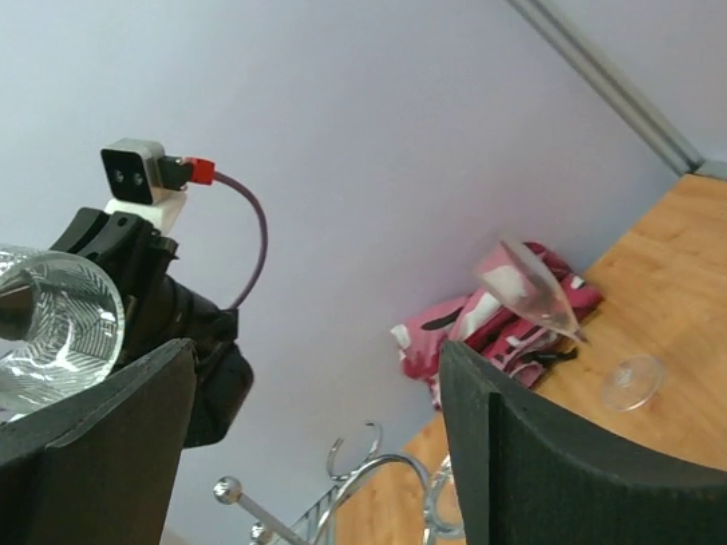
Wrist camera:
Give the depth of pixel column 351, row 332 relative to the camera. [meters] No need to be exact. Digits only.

0.89

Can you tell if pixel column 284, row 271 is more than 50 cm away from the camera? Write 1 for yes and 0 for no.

1

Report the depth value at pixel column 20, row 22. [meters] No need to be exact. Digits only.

0.76

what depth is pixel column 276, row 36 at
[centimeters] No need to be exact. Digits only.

77

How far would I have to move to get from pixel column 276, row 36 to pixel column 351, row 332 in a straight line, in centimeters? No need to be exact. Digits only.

44

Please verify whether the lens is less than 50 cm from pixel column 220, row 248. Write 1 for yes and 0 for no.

0

